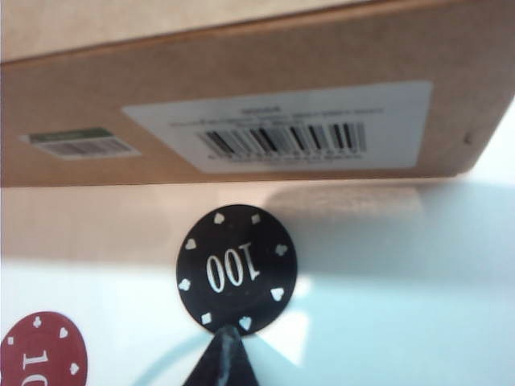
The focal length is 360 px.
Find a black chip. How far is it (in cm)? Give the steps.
Position in the image: (236, 263)
Endpoints: (236, 205), (236, 326)
Apparent size = 326 − 205 = 121 px
Real size ≈ 3.7 cm
Depth = focal length × real size / apparent size = 360 × 3.7 / 121 = 11.0 cm
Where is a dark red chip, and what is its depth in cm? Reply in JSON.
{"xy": [43, 349], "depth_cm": 12.5}
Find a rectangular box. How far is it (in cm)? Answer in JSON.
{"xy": [396, 88], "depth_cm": 6.4}
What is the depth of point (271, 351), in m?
0.104
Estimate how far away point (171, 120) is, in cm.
8.1
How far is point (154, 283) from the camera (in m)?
0.120
